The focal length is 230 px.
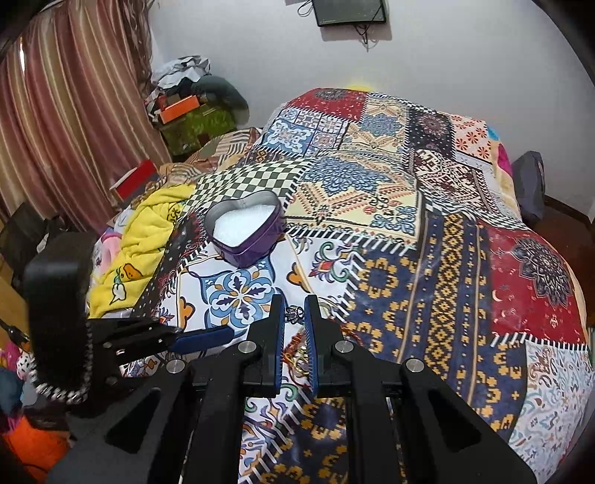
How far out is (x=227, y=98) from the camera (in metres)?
1.40

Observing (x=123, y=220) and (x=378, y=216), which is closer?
(x=378, y=216)

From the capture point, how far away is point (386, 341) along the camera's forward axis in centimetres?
17.9

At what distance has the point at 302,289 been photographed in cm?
22.7

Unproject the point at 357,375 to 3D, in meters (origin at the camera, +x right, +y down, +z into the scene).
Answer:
(0.022, 0.042, 0.064)

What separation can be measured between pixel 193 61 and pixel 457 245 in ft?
5.95

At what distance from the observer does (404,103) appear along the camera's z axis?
58.0 cm

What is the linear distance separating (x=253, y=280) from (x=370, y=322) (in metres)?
0.13

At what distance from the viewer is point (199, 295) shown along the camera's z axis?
23.5 centimetres

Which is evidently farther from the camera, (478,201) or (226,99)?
(226,99)

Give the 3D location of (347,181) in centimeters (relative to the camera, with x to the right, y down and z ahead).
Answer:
(7.8, -8.7, 29.4)

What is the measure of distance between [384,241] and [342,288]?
6.6 cm

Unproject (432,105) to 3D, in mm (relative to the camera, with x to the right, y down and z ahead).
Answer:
(844, -833, 974)

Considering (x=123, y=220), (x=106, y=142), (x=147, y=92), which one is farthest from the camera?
(x=147, y=92)

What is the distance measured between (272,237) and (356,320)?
0.13 metres

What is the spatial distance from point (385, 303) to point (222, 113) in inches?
69.97

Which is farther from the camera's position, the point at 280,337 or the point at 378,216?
the point at 378,216

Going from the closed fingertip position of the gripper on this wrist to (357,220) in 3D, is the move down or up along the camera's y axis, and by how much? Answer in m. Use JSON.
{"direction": "up", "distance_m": 0.065}

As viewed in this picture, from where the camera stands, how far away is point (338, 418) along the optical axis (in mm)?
142

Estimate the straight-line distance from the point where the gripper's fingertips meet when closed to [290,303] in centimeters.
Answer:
9.2

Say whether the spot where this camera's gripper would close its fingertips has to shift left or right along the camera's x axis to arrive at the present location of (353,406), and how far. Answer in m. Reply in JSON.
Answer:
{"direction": "right", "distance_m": 0.017}

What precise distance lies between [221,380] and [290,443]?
13.5 cm

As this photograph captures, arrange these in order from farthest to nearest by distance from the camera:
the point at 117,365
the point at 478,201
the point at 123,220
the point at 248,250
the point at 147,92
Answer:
the point at 147,92 → the point at 123,220 → the point at 478,201 → the point at 248,250 → the point at 117,365

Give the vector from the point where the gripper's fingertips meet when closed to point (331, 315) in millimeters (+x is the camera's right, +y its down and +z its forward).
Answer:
(37, 27, 74)

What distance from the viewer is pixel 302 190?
0.31 meters

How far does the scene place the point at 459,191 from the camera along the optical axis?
15.38 inches

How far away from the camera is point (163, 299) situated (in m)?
0.25
